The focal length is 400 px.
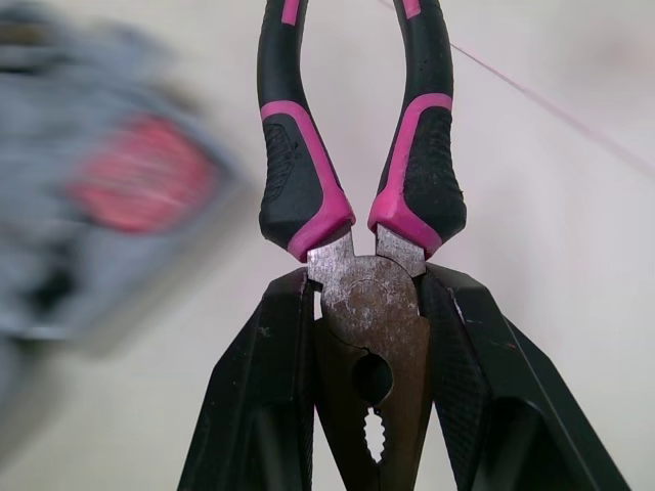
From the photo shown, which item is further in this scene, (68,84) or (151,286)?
(68,84)

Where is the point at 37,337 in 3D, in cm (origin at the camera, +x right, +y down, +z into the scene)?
(-12.4, 4.0, 17.0)

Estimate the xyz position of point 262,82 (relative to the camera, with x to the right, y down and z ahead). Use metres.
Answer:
(-0.016, -0.039, 0.097)

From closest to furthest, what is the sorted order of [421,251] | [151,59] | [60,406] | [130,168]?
1. [421,251]
2. [60,406]
3. [130,168]
4. [151,59]

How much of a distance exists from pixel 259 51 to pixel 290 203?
1.63 inches

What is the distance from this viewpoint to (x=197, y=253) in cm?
19.4

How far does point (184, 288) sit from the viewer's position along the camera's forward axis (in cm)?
19.1

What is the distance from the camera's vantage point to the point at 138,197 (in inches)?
7.65

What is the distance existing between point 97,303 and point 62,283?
2.3 cm

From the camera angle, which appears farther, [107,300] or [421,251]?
[107,300]

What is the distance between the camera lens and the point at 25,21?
9.65 inches

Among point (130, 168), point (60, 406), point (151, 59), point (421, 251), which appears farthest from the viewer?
point (151, 59)

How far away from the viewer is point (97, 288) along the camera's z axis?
0.590 ft

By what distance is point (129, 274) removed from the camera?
0.182m

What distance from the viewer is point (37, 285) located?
0.181 m

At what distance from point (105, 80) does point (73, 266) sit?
0.374ft

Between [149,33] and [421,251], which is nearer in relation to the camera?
[421,251]

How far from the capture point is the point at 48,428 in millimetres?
162

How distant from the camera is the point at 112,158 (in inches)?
8.19

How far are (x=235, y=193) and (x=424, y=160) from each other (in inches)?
5.27

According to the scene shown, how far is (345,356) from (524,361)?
3.3 cm

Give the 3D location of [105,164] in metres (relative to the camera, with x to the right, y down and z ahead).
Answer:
(-0.115, -0.042, 0.207)

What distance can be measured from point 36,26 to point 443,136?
0.279m
